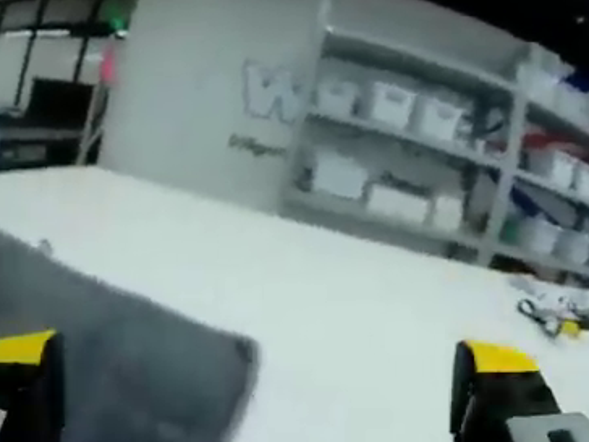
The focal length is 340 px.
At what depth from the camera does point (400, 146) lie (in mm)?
2724

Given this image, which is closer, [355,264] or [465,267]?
[355,264]

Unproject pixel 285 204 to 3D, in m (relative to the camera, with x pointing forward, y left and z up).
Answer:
(2.748, 0.070, 0.128)

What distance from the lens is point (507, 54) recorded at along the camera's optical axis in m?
2.52

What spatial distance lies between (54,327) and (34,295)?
0.229 ft

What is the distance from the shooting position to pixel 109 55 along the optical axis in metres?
2.34

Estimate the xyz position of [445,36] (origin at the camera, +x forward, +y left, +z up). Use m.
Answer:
(2.523, -1.404, 1.568)

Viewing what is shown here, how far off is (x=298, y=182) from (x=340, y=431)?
8.082 ft

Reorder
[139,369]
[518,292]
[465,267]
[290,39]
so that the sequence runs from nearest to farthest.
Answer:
[139,369] → [518,292] → [465,267] → [290,39]

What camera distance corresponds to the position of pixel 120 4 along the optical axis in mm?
2959

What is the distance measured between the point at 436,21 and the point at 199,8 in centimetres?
211.7

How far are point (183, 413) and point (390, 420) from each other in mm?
210

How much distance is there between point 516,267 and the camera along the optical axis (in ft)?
8.80

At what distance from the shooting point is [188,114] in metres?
2.70

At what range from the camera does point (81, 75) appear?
10.248ft

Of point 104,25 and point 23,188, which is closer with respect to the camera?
point 23,188

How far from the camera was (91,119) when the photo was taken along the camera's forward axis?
2.44 m

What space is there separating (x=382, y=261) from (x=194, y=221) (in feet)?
1.67

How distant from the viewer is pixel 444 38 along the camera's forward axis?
8.293 ft

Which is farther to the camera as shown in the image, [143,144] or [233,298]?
[143,144]

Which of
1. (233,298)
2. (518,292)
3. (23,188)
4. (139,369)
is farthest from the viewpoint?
(518,292)

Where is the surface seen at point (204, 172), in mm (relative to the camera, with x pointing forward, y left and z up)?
(2793, 749, 404)

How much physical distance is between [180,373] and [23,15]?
517.6cm
